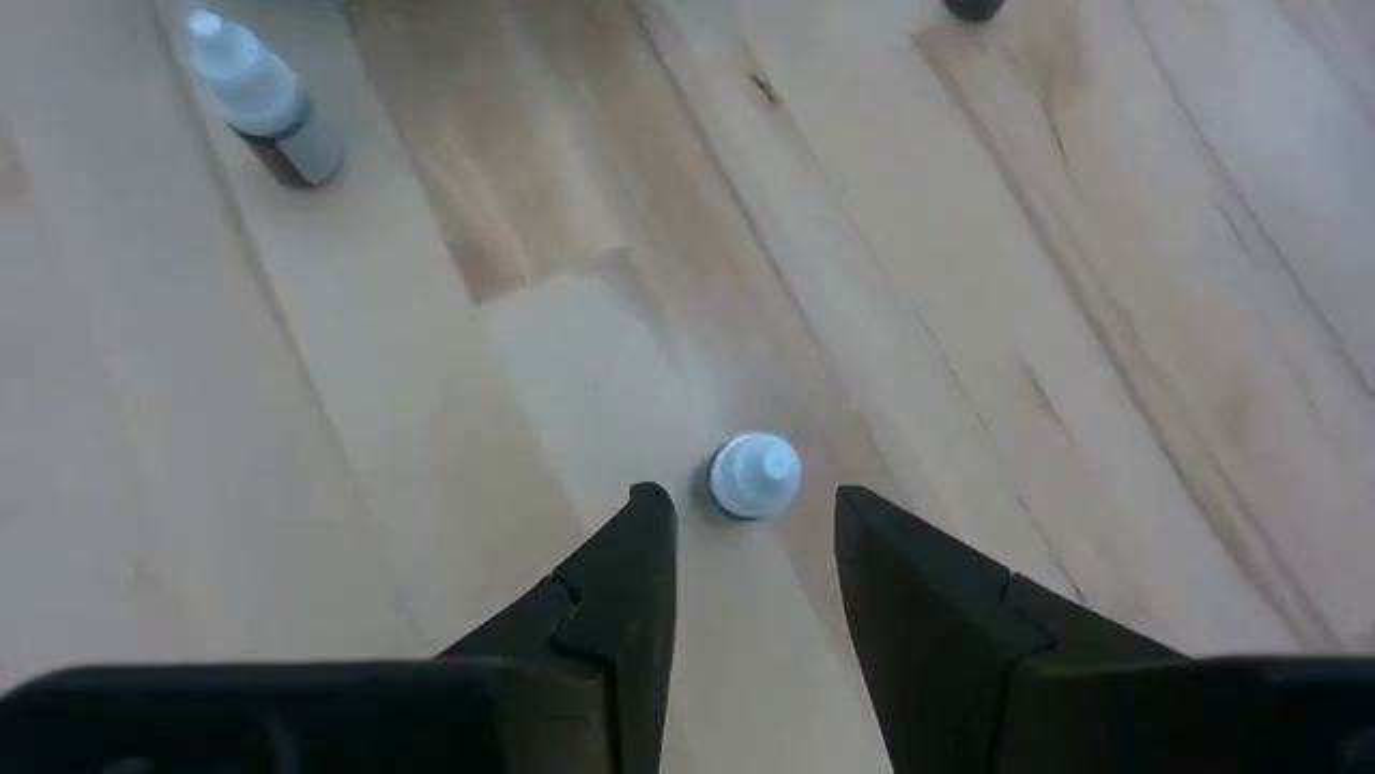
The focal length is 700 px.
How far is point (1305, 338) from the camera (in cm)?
21.0
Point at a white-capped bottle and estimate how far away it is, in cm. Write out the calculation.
Pixel: (265, 104)
Edges: (228, 124), (290, 70)
Size in the image = sqrt((290 - 228)^2 + (124 - 70)^2) = 82 px
Actual size ≈ 1.8 cm
Depth = focal length * actual size / size in the image = 700 * 1.8 / 82 = 15.4 cm
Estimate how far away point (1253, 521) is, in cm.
19.5
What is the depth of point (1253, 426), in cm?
20.2
